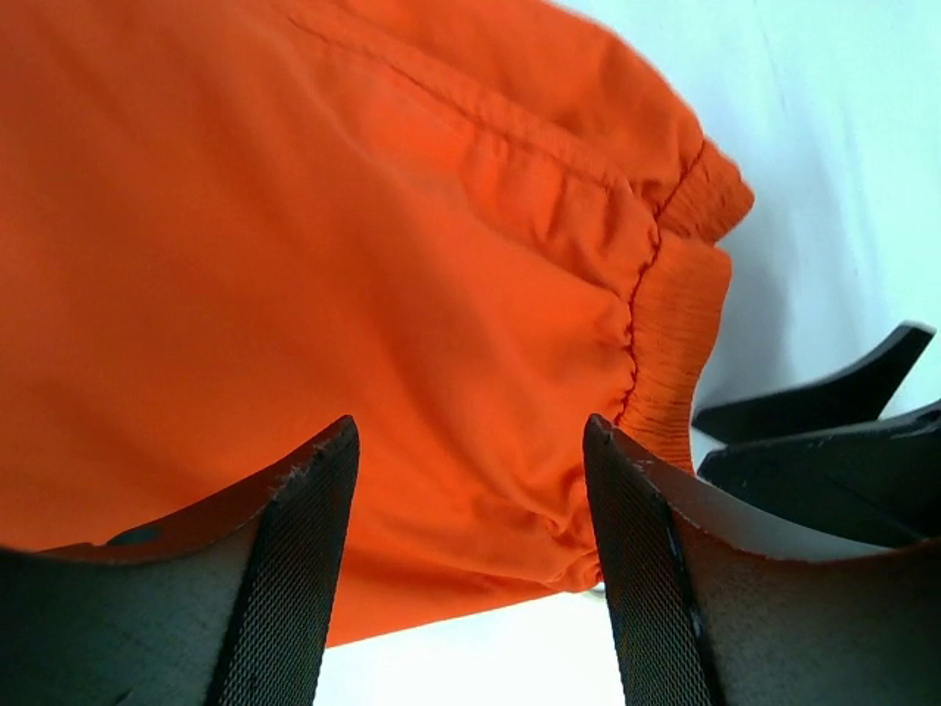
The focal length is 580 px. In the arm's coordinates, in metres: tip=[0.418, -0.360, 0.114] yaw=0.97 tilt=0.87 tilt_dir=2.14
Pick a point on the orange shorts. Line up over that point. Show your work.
Orange shorts: at (430, 219)
Where the gripper would land: (381, 386)
Error right in the picture ~ 0.019 m
Error up in the picture ~ 0.063 m
Picture right, in the arm's axes = (cos(yaw), sin(yaw)) = (cos(0.97), sin(0.97)) = (0.565, 0.825)
Picture up, in the arm's axes = (-sin(yaw), cos(yaw)) = (-0.825, 0.565)
Move = error right * picture right + error up * picture up = 0.019 * (0.565, 0.825) + 0.063 * (-0.825, 0.565) = (-0.041, 0.051) m
Goal = tip + move = (0.418, -0.360) + (-0.041, 0.051) = (0.377, -0.309) m
Distance to move = sqrt((-0.041)**2 + 0.051**2) = 0.065 m
Lined up before moving (within 0.02 m)? 0.065 >= 0.02, so no
